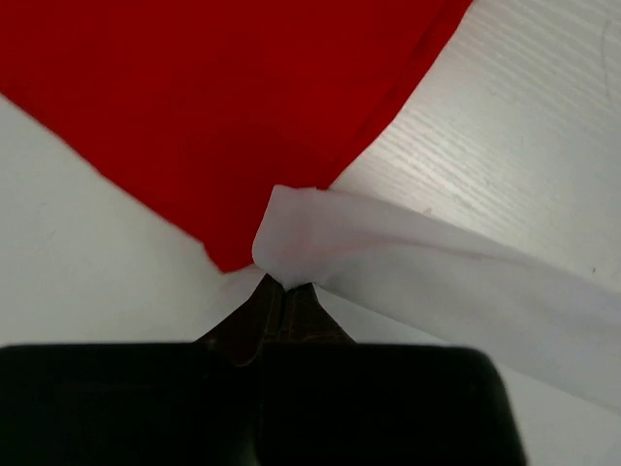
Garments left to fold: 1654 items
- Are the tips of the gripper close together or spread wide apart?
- The tips of the gripper are close together.
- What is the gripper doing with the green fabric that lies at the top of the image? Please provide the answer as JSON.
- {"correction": "The fabric at the top of the image is red, not green.", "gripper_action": "The gripper's tips are at a piece of white fabric beside it."}
- Let me know the depth of the folded red t-shirt seen at <213, 107>. Report lengths in mm.
- The estimated depth of the folded red t-shirt seen at <213, 107> from the camera is 189 millimetres.
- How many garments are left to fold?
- There are 1654 garments left to fold.
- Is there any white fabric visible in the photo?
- Yes, there is.
- Judging by depth only, is point <112, 251> nearer to the viewer than point <211, 223>? True or false?
- false
- What is the depth value of the spot seen at <388, 252>? Report lengths in mm.
- Measured from the camera, the spot seen at <388, 252> is 207 millimetres away.
